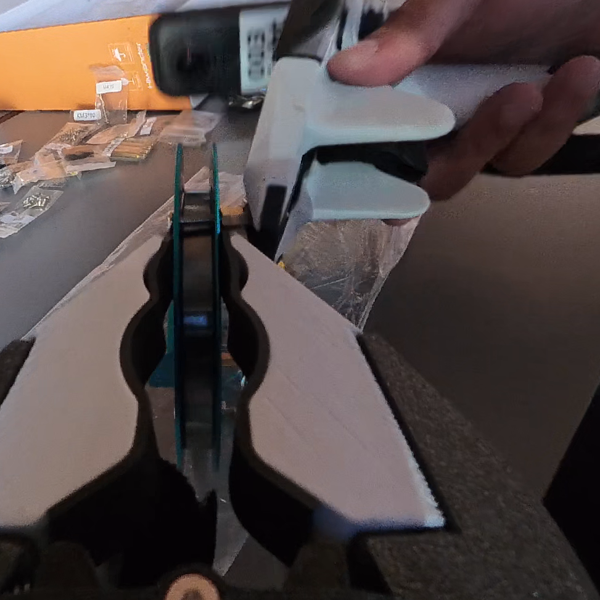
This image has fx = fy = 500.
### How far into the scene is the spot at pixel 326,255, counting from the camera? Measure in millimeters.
~295 mm.

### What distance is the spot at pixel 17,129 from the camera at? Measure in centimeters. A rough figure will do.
~48 cm.

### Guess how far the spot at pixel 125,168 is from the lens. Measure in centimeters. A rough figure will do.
~39 cm.

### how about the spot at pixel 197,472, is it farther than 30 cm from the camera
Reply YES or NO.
NO.

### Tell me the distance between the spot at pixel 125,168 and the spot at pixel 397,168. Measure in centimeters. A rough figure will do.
~27 cm.

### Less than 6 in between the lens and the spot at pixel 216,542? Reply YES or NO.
NO.

